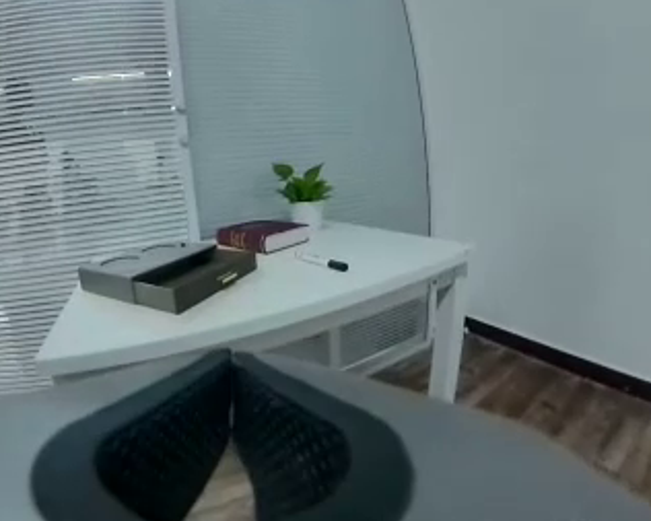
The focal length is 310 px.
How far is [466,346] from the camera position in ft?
5.598

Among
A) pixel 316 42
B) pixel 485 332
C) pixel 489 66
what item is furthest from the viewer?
pixel 485 332

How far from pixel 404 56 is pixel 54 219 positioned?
1614 millimetres

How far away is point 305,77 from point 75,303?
105.9 cm

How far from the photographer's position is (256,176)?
1011 millimetres

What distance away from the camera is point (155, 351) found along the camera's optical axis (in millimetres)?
347

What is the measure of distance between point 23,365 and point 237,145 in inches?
40.53

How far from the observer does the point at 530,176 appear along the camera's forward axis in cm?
123.2

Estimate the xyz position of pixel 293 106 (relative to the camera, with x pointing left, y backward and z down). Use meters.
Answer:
(0.099, -1.040, -0.560)

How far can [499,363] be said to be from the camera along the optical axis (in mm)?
1549

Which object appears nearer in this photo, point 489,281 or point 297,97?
point 297,97

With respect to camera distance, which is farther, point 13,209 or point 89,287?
point 13,209

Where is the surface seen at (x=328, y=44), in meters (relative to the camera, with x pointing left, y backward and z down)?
(-0.051, -1.074, -0.856)

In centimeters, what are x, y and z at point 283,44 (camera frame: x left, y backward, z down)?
(12.2, -96.7, -79.2)

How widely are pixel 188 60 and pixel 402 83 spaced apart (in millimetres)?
995

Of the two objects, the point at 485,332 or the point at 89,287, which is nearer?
the point at 89,287

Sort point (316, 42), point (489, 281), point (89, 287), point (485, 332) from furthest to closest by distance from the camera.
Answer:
1. point (485, 332)
2. point (489, 281)
3. point (316, 42)
4. point (89, 287)

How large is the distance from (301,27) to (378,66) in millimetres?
403

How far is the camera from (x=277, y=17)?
36.58 inches

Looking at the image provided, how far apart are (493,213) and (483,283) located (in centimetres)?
33.7

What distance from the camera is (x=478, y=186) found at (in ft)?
4.593

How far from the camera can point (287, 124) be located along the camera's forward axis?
3.409 ft

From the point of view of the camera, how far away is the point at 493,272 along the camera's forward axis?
1463 mm
